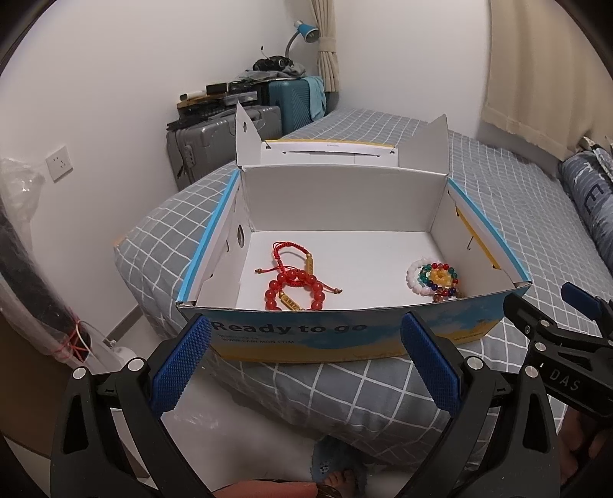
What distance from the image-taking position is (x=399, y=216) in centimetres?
37.7

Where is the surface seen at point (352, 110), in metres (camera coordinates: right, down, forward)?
(0.270, -0.807, 1.153)

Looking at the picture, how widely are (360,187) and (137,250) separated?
42.8 cm

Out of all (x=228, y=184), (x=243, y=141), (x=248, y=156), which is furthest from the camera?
(x=248, y=156)

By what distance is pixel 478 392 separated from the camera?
0.165ft

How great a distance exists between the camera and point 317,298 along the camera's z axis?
0.28 meters

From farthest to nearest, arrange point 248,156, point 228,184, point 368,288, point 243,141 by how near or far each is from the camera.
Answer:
point 248,156, point 243,141, point 368,288, point 228,184

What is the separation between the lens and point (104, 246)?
0.65 m

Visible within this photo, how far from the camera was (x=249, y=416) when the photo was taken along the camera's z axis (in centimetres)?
65.4

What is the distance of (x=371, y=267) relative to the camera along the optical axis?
0.34 m

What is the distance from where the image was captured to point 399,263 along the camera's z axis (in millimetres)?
342

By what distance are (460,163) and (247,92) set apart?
92.7 cm

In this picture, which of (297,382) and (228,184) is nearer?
(297,382)

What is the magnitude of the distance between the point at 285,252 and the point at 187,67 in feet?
3.03

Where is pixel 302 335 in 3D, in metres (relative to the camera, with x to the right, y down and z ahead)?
(-0.002, 0.069, 0.185)

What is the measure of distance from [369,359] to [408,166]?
43.6 cm

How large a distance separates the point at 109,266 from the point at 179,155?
1.692 feet

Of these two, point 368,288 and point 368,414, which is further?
point 368,288

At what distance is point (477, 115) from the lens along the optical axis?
844 mm

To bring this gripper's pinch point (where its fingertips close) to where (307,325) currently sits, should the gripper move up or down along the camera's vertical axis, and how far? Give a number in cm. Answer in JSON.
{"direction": "down", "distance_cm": 2.0}

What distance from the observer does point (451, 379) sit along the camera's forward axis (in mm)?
61

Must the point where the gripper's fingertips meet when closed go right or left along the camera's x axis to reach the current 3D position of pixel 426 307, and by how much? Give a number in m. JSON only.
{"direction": "right", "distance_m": 0.094}

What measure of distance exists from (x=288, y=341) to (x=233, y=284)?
129 millimetres

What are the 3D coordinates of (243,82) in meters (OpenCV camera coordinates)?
(-0.274, -0.761, 0.834)

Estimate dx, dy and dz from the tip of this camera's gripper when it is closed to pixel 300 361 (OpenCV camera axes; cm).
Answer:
(-0.4, 8.4, 10.4)

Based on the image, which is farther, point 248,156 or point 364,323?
point 248,156

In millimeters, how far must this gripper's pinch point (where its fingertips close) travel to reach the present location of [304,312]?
26
